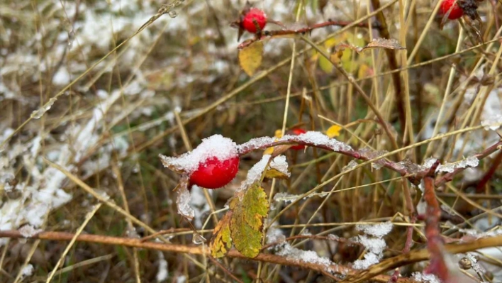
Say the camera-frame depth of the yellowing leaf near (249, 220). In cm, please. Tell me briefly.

The depth is 18.7 centimetres.

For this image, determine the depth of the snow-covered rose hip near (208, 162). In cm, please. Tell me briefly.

I'd say 18.2 centimetres.

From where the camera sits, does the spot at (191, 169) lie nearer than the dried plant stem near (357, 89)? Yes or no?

yes

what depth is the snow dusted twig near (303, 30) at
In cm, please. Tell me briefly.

Maybe 23.3 centimetres.

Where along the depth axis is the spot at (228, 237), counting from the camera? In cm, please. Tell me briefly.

19.0 centimetres, roughly.

